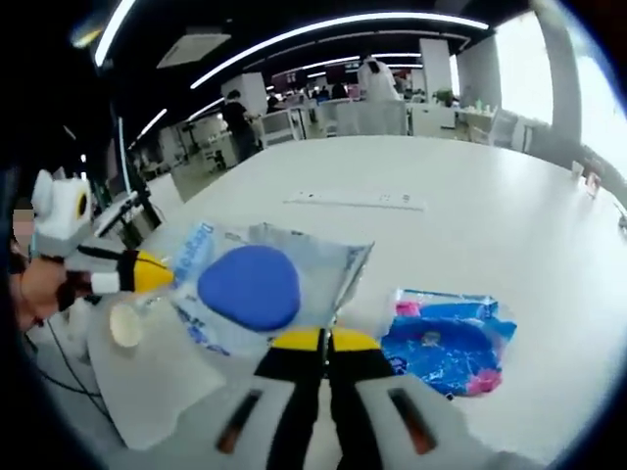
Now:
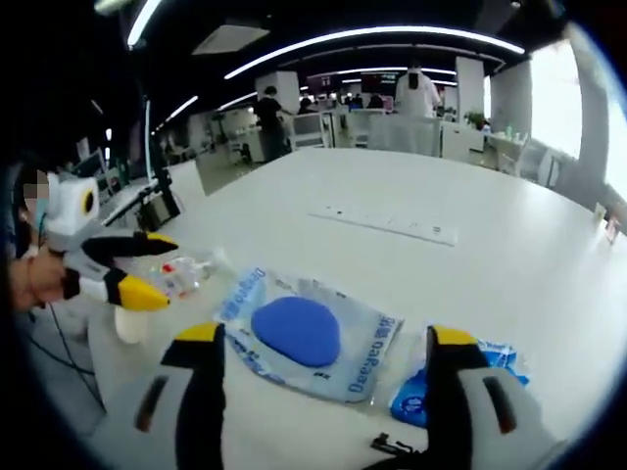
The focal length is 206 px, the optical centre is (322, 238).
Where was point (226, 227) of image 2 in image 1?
hidden
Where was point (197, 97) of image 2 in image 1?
[166, 110]
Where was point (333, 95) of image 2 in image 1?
[300, 91]
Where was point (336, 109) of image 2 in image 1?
[304, 104]
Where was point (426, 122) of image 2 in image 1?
[393, 105]
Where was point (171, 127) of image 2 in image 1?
[143, 144]
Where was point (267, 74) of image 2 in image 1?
[233, 78]
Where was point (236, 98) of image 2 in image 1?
[204, 106]
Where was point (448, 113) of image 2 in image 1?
[416, 94]
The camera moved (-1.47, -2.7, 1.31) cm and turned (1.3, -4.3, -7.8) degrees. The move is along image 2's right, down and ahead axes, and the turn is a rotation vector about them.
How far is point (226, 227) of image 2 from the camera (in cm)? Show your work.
Match in image 1: hidden, so can't triangulate
Estimated depth ≈ 43.8 cm
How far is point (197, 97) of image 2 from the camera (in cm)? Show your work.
Match in image 1: (166, 110)
Lens distortion: too large to triangulate
Estimated depth ≈ 377.5 cm
